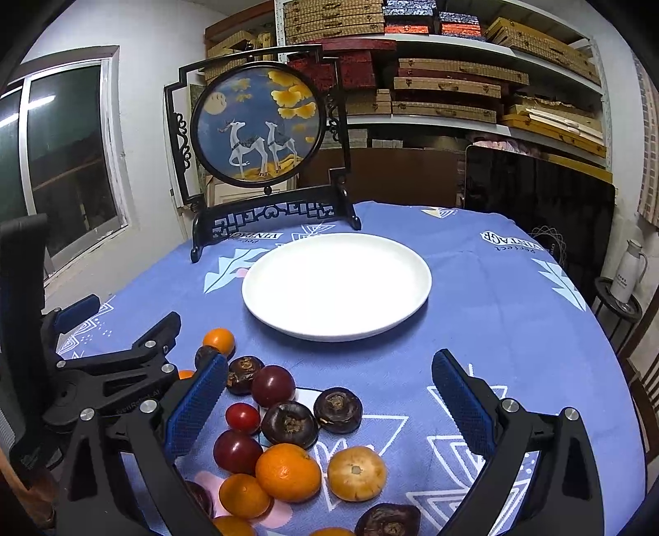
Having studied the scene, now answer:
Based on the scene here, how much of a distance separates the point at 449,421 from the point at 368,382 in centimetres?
8.7

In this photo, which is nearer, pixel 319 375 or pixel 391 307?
pixel 319 375

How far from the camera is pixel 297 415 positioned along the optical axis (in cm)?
17.7

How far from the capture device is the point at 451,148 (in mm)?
1039

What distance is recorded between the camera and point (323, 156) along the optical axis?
1.21 m

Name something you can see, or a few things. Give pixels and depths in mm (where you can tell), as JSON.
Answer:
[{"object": "black carved stand", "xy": [258, 128], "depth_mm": 469}, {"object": "white flask", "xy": [628, 270]}, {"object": "empty white plate", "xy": [337, 285], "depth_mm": 364}, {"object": "tan fruit", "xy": [356, 473], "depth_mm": 130}]

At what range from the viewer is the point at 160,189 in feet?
3.86

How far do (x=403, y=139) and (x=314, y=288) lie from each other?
1.12 meters

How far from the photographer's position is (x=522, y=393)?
179 millimetres

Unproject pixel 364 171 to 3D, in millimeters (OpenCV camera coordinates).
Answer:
(168, -545, 1182)

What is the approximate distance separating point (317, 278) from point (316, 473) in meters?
0.29

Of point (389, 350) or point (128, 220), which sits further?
point (128, 220)

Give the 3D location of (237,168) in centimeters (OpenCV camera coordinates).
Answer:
(-21.0, -25.1, 50.2)

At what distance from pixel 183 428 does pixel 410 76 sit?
4.574ft

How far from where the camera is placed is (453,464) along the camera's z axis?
0.14 metres

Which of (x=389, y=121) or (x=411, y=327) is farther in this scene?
(x=389, y=121)

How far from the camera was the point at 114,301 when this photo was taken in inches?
14.51

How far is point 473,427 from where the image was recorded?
0.220 ft
